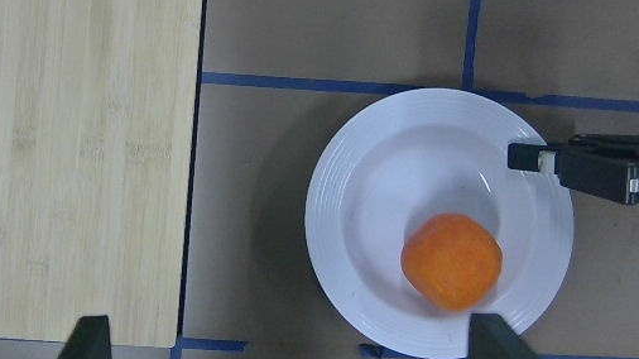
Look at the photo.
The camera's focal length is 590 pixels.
To sit at the horizontal centre of the frame, the orange seen at (452, 255) should move left.
Answer: to be horizontally centred in the photo, the plate seen at (421, 154) moves left.
In image terms, the vertical direction the plate seen at (421, 154) must move to reach the orange seen at (452, 255) is down.
